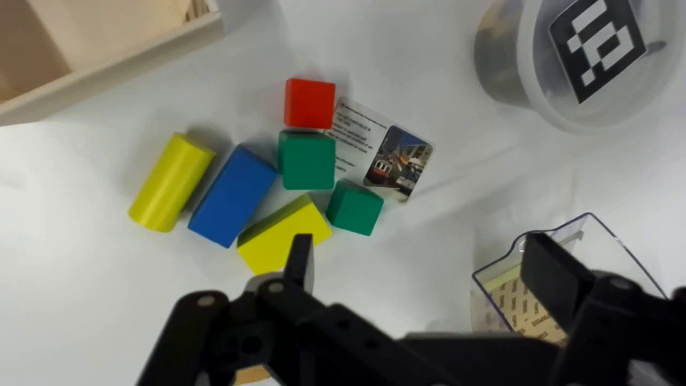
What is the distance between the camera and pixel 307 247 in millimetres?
142

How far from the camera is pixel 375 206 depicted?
0.275 meters

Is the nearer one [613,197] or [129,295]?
[129,295]

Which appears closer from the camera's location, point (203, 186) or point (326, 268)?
point (203, 186)

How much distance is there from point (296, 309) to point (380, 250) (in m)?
0.219

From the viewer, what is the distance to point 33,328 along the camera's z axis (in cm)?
26.8

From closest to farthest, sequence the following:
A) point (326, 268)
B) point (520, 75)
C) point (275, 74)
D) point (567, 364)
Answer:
point (567, 364) → point (520, 75) → point (275, 74) → point (326, 268)

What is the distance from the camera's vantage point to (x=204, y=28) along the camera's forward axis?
0.204 m

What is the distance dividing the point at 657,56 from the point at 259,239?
0.278m

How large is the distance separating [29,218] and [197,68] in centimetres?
14.4

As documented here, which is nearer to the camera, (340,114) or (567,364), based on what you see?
(567,364)

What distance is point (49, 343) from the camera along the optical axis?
27.3cm

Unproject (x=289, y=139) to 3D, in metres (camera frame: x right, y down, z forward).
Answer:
(-0.031, -0.032, 0.221)

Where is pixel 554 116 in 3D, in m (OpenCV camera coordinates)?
(0.126, -0.048, 0.237)

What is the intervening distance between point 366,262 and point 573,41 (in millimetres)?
205

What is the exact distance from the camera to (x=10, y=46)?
22.6cm

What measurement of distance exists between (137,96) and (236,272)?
138 mm

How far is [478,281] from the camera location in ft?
0.909

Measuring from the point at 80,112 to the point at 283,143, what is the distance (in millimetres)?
132

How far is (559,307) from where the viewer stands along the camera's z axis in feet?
0.437

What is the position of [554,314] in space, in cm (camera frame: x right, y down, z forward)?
(7.2, 4.1, 13.6)

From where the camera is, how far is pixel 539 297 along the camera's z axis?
0.480 ft

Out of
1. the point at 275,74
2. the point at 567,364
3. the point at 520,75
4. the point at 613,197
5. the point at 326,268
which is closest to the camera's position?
the point at 567,364
